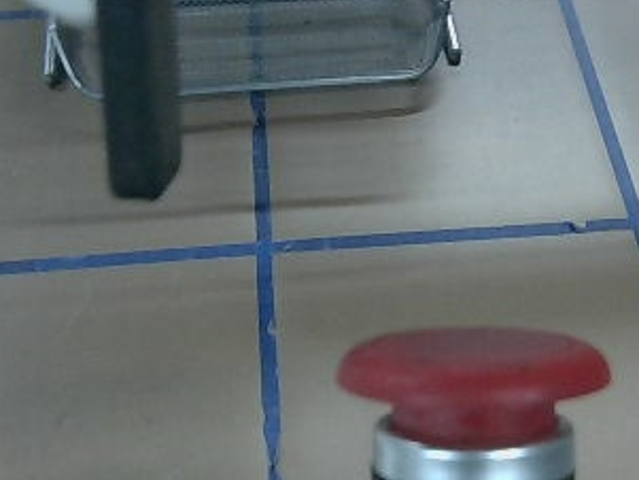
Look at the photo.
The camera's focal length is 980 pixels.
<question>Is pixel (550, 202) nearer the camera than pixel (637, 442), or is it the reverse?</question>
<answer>Pixel (637, 442).</answer>
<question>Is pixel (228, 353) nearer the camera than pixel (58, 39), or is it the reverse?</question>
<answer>Pixel (228, 353).</answer>
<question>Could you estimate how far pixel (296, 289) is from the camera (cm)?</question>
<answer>59.3 centimetres.</answer>
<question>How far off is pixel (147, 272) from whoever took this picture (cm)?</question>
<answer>60.4 centimetres.</answer>
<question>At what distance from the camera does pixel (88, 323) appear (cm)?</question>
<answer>58.2 centimetres.</answer>
